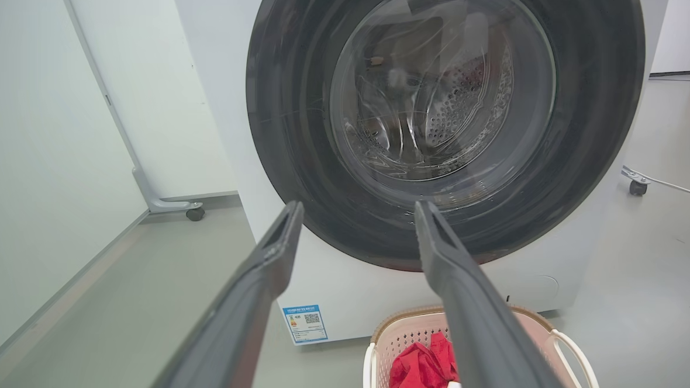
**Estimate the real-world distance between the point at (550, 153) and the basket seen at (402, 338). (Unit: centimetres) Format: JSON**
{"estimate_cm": 38.2}

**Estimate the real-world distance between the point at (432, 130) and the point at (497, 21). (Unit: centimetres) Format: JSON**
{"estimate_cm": 15.3}

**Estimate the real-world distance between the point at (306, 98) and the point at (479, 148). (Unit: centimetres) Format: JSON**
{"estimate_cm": 26.9}

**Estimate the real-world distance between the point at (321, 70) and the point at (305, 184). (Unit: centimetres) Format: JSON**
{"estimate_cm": 14.8}

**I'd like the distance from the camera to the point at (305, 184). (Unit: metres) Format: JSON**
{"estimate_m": 0.400}

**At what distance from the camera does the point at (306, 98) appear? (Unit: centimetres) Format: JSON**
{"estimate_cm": 35.2}

